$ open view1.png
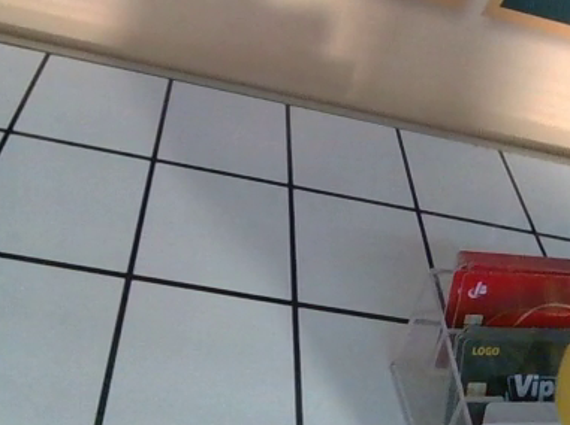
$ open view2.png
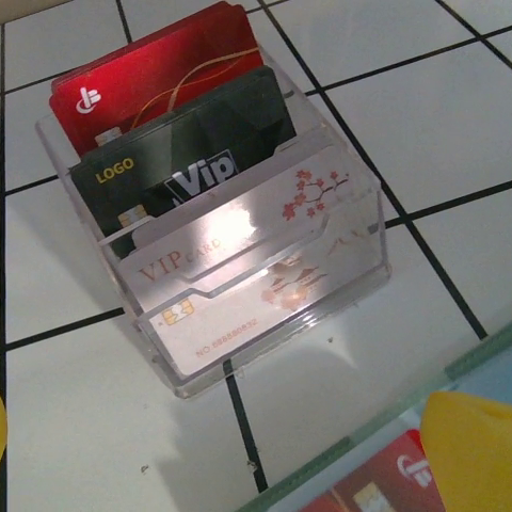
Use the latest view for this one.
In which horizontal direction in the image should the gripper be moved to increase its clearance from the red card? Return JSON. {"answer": "right"}
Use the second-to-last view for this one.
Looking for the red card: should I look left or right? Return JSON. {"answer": "right"}
